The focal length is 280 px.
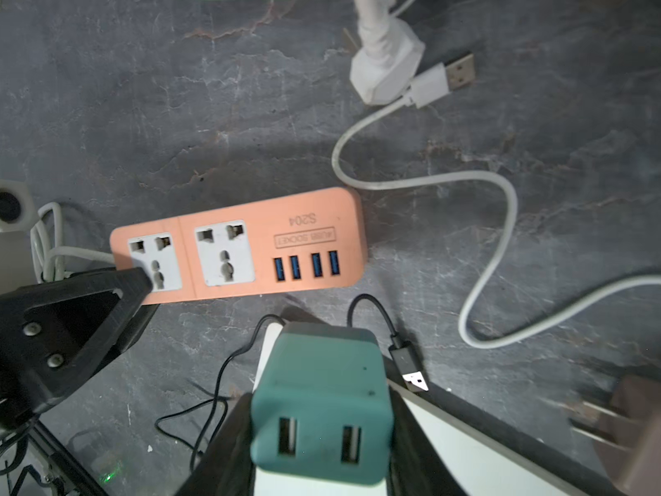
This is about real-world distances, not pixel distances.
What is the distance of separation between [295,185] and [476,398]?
161 millimetres

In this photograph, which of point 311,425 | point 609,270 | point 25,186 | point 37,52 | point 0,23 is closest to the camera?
point 311,425

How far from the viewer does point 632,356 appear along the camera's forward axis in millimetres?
131

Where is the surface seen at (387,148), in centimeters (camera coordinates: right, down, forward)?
(3.2, -5.3, 15.9)

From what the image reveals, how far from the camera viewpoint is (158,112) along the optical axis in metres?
0.226

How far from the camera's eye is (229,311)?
0.746 feet

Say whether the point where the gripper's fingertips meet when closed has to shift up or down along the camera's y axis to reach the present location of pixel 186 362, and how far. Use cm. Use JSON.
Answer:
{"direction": "down", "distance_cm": 5.2}

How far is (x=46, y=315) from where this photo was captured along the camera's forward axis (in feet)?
0.516

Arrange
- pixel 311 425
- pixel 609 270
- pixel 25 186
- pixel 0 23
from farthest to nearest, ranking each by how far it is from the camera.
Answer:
1. pixel 0 23
2. pixel 25 186
3. pixel 609 270
4. pixel 311 425

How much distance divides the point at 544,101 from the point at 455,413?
0.159 metres

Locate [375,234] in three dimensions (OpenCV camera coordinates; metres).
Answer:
(0.027, -0.008, 0.169)

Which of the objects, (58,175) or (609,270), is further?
(58,175)

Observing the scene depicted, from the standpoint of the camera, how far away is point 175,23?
20.6cm

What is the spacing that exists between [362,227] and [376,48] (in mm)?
76

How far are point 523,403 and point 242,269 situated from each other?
166mm

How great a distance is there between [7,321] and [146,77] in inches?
7.51

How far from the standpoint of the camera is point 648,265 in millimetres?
124

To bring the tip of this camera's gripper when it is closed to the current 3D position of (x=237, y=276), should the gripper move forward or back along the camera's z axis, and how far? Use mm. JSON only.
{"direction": "forward", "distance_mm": 64}

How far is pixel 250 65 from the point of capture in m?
0.186

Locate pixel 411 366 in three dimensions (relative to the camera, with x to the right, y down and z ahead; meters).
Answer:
(0.048, 0.066, 0.168)

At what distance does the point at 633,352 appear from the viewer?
13.1cm

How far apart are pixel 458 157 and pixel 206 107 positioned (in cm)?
17.9

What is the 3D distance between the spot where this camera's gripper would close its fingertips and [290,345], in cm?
2.1

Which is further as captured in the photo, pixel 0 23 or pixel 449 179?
pixel 0 23

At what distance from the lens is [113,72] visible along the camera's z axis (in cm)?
24.2

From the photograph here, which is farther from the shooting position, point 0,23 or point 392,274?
point 0,23

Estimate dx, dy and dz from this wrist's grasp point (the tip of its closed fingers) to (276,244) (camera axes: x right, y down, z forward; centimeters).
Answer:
(-2.7, -5.2, 5.6)
